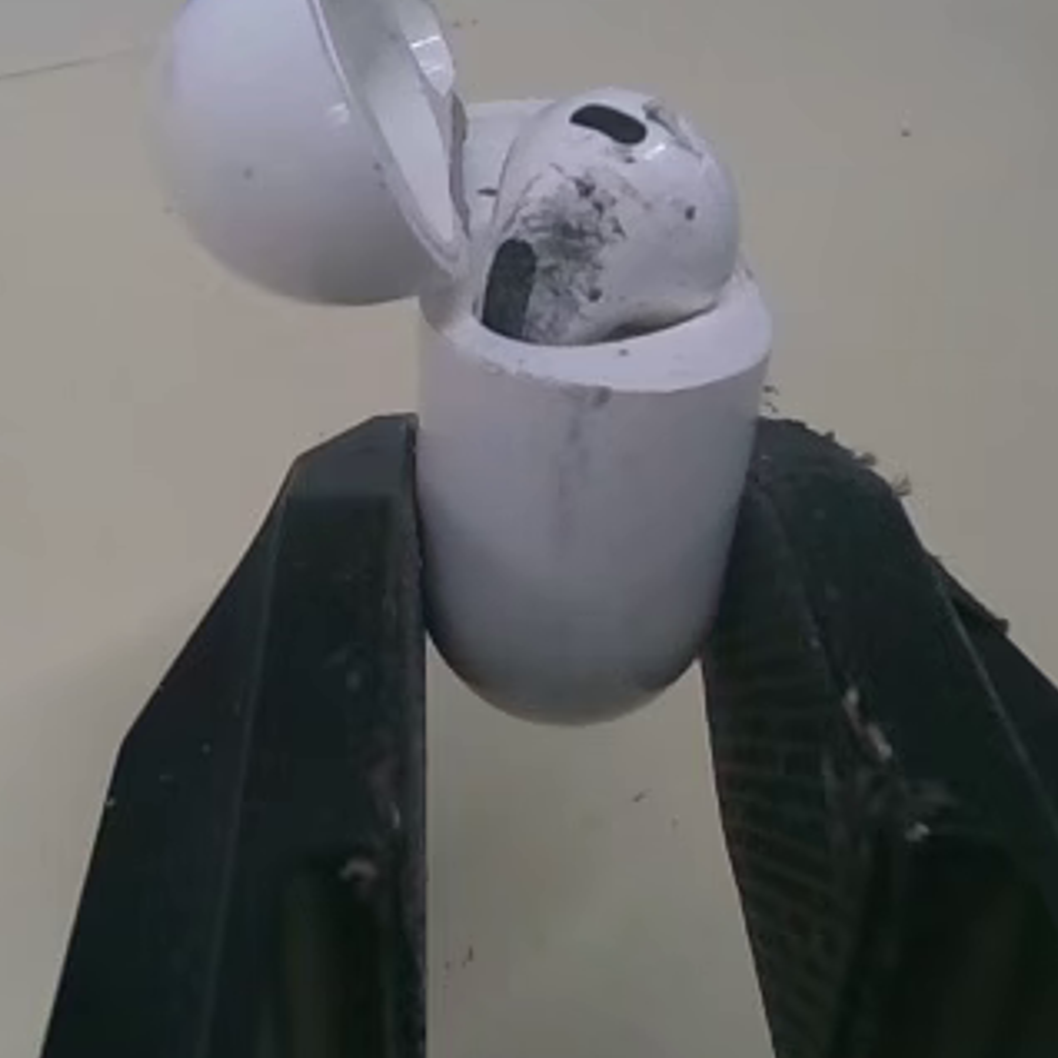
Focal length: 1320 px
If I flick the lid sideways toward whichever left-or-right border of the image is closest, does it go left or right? left
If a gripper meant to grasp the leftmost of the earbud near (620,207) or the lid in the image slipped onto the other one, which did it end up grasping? the earbud
